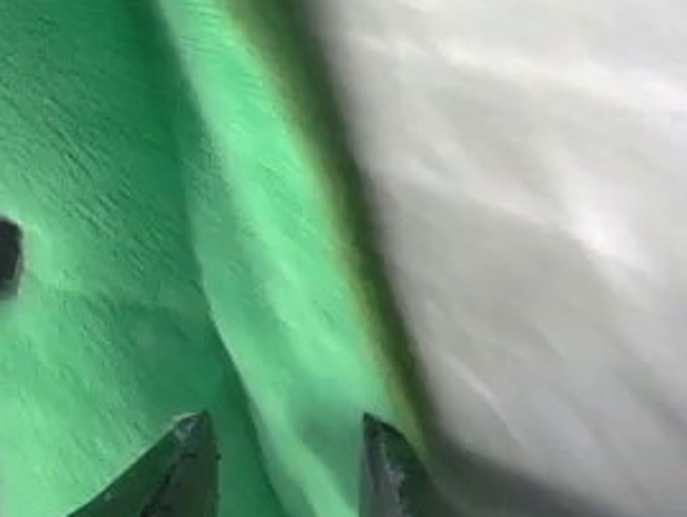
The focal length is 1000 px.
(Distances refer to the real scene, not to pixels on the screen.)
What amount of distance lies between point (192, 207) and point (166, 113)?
0.015 m

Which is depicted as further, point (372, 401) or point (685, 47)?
point (372, 401)

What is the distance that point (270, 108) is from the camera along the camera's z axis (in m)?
0.124

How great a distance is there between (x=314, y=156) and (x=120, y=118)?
36 millimetres

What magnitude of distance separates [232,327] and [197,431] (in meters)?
0.026

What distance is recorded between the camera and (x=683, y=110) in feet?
0.261

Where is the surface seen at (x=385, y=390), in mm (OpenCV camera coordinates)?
(6, 18, 135)

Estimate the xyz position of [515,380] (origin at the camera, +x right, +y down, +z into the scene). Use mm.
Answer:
(20, 14, 116)

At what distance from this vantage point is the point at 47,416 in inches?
6.55

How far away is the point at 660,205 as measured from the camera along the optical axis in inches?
3.38

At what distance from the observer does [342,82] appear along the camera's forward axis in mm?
123

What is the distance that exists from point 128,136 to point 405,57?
0.178 feet

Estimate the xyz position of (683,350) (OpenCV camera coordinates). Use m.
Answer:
(0.031, 0.008, 0.090)

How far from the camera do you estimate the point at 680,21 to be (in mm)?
77

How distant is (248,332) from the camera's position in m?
0.155

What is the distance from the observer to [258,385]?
16.0 centimetres

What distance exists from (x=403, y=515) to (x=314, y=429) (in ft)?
0.173

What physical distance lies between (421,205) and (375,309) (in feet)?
0.069

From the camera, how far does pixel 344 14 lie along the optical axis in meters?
0.116
